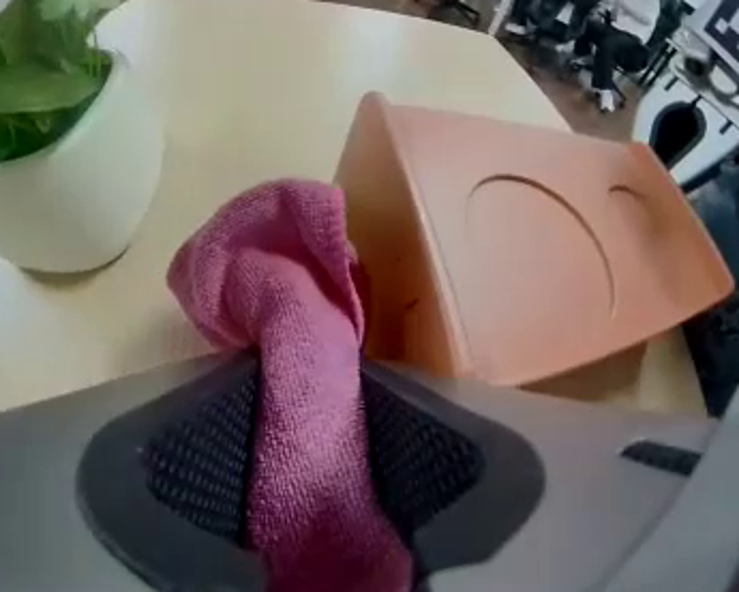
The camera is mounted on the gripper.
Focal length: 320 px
Next, the distance between the pink cloth @ (x=294, y=363) and the spot at (x=159, y=202).
Options: 235 mm | 385 mm | 88 mm | 144 mm
144 mm
Next, the distance between the spot at (x=210, y=123) and the spot at (x=142, y=136).
Options: 205 mm | 127 mm | 78 mm
78 mm
Next, the distance between the spot at (x=63, y=258) and the spot at (x=476, y=76).
Options: 449 mm | 312 mm | 218 mm
449 mm
Next, the distance between the spot at (x=553, y=367) and the spot at (x=328, y=269).
Options: 86 mm | 9 mm | 41 mm | 19 mm
86 mm
Which object lies further away from the lens, the pink cloth @ (x=294, y=363) or the spot at (x=159, y=202)?
Options: the pink cloth @ (x=294, y=363) | the spot at (x=159, y=202)
the spot at (x=159, y=202)
depth of the spot at (x=476, y=76)
Options: 343 mm | 695 mm | 489 mm
343 mm
